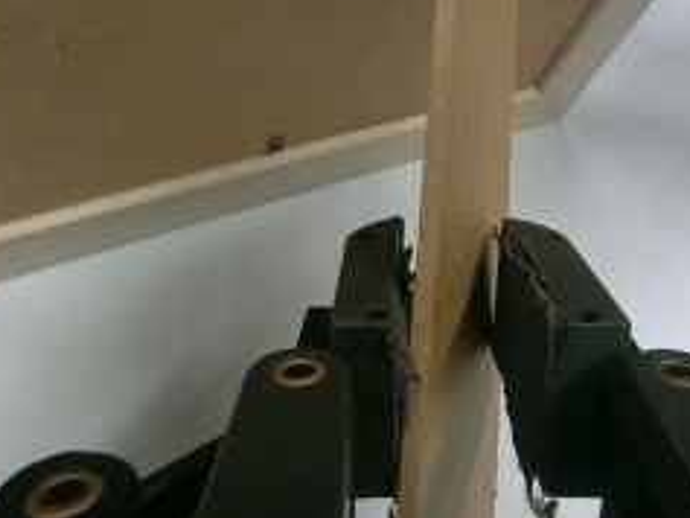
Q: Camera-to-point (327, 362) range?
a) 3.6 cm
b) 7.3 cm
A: b
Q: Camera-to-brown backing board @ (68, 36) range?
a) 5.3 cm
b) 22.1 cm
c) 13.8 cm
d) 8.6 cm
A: c
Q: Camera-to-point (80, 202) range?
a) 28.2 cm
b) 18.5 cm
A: b
